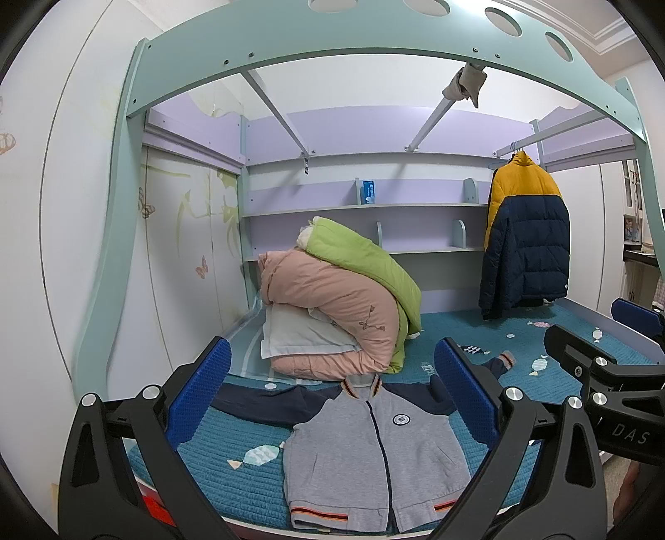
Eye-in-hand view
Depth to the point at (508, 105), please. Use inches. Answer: It's roughly 43.6 in from the lens.
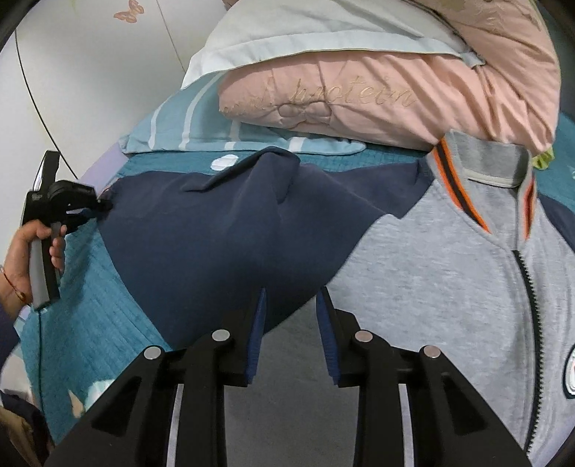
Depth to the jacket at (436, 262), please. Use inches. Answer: It's roughly 5.4 in from the lens.
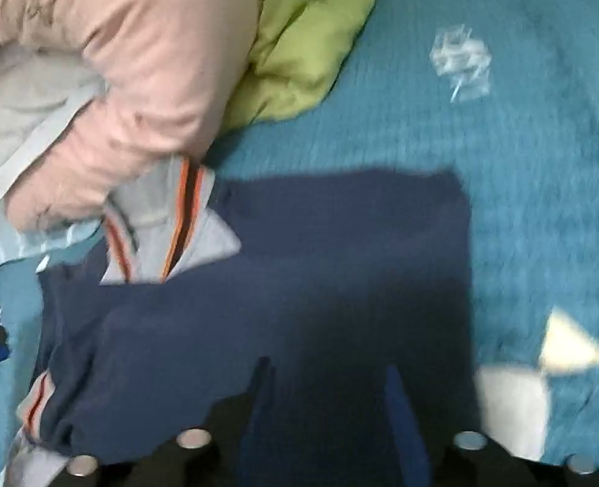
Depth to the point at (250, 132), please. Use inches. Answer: It's roughly 12.5 in from the lens.
